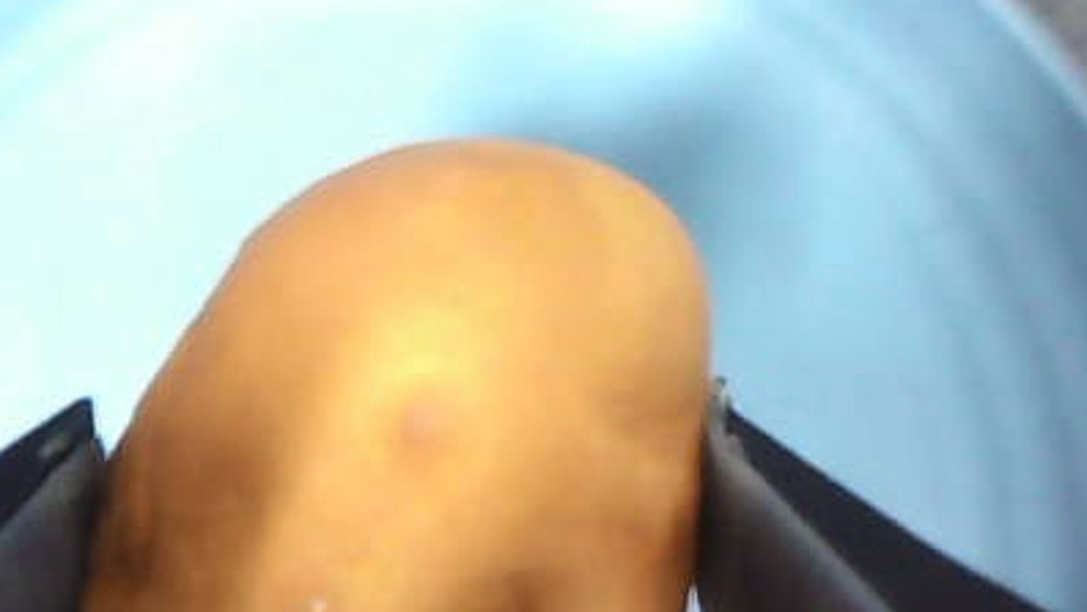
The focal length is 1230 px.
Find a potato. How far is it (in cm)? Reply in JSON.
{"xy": [404, 500], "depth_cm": 9.9}
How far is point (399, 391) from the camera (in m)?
0.10
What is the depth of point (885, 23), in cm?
16.4
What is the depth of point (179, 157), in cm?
17.6
